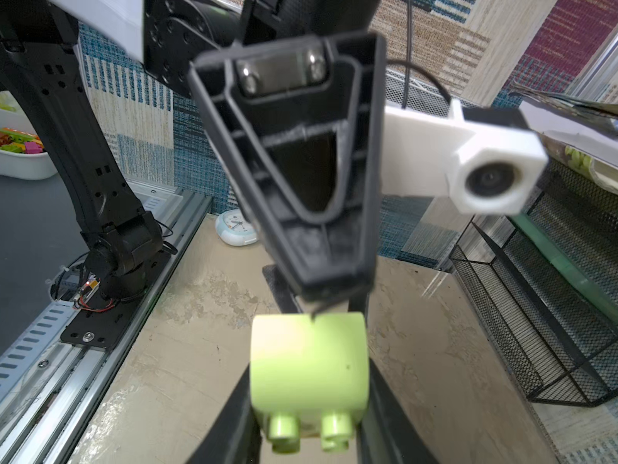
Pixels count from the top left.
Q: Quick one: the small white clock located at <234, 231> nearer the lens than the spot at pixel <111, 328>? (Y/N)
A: N.
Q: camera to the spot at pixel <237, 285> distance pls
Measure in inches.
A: 20.5 inches.
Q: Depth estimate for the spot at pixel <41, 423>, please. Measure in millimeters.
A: 303 millimeters.
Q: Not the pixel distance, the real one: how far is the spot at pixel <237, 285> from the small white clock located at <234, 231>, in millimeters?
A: 124 millimeters.
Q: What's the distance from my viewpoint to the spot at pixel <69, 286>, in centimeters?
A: 42.3 centimeters.
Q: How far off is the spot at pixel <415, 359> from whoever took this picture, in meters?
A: 0.508 meters.
